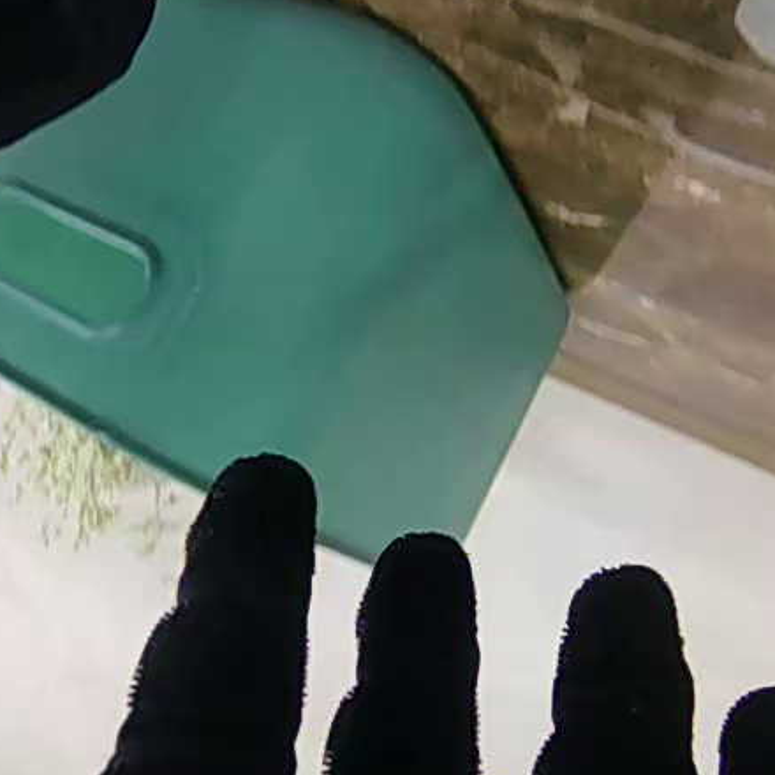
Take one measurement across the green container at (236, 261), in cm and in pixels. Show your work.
True size ≈ 14.3 cm
Edges: (153, 462), (402, 39)
Apparent size = sqrt((402 - 153)^2 + (462 - 39)^2) = 491 px
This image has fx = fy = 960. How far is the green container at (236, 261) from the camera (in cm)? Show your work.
Distance = focal length * true size / apparent size = 960 * 14.3 / 491 = 28.0 cm
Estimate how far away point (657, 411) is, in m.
0.570
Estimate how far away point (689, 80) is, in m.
0.233
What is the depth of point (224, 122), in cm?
28.0
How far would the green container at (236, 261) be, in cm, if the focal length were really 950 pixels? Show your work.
Distance = focal length * true size / apparent size = 950 * 14.3 / 491 = 27.7 cm
